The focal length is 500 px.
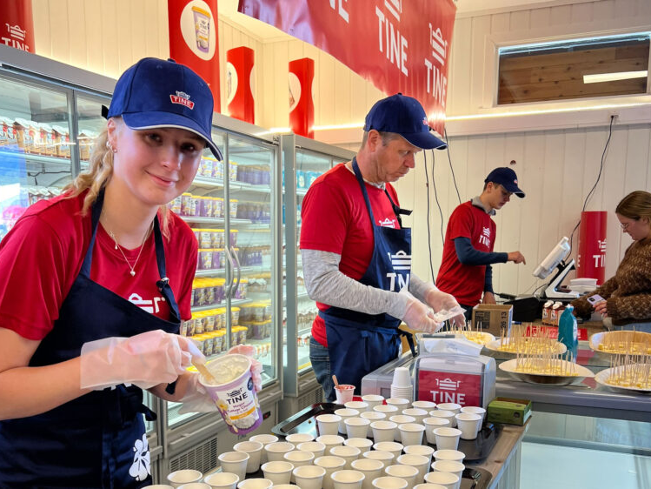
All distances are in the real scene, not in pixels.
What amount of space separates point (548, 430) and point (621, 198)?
3516mm

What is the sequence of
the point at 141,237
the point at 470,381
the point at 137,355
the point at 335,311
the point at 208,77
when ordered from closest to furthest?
the point at 137,355, the point at 141,237, the point at 470,381, the point at 335,311, the point at 208,77

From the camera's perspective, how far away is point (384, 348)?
2.16 m

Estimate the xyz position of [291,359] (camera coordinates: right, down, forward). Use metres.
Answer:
(-0.30, 1.01, 4.42)

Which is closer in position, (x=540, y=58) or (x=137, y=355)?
(x=137, y=355)

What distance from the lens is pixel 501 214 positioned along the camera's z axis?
17.2ft

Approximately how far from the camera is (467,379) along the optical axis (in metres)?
1.63

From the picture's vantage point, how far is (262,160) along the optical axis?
442cm

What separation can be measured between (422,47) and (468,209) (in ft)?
4.93

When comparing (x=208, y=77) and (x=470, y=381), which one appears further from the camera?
(x=208, y=77)

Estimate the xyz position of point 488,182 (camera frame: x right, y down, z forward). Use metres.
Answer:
(1.36, -0.52, 4.23)

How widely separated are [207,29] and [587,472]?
3271mm

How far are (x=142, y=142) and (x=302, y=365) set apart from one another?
395cm

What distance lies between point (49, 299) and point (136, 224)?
11.6 inches

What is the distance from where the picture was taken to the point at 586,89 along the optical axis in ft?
16.5

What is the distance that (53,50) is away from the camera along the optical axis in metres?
3.53

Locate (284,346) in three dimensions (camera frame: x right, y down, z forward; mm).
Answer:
(-363, 908, 4482)

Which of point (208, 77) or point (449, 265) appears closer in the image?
point (208, 77)

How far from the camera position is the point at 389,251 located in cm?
223

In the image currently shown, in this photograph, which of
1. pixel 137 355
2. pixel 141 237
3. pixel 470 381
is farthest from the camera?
pixel 470 381

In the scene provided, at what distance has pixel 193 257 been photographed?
1.50 meters

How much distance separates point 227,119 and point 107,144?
2474 mm

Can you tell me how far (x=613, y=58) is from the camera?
16.2 feet
